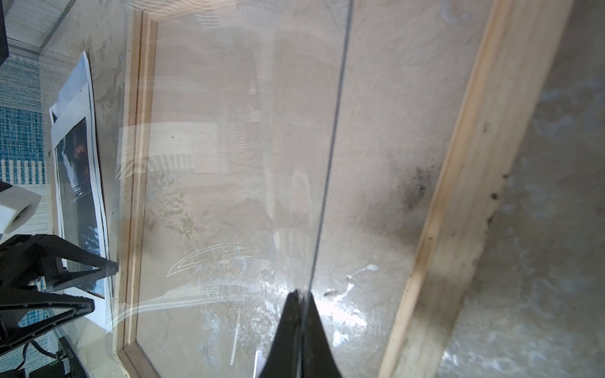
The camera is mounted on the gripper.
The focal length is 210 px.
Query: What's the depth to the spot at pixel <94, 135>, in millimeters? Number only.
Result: 358
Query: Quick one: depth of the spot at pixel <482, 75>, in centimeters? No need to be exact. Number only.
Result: 9
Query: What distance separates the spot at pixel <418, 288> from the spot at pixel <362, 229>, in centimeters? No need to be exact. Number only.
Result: 4
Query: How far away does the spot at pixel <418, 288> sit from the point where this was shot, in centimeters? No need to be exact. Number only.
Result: 11
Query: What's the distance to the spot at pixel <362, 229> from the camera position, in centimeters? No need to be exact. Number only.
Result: 12
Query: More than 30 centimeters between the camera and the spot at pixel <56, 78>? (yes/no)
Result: yes
